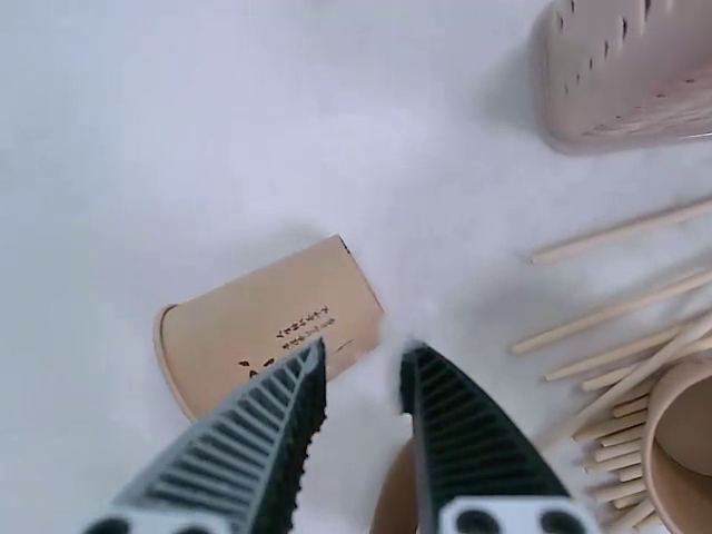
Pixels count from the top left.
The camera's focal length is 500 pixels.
Q: What depth does the camera see the surface at (540, 399) at, in inches?
A: About 9.7 in.
Q: In this image, is the surface at (531, 111) over 7 in away from the camera?
A: Yes.
Q: What's the distance from my viewpoint to the surface at (210, 305), in inches?
A: About 8.0 in.
Q: Depth to the surface at (61, 189), please. I need it in inches.
A: About 10.0 in.
Q: More than 20 in between the camera and the surface at (454, 256)?
A: No.
Q: Need depth of the surface at (160, 79) from the camera. I need it in inches.
A: About 9.6 in.
Q: In this picture, how far from the camera is the surface at (485, 211), in inches?
A: About 9.4 in.
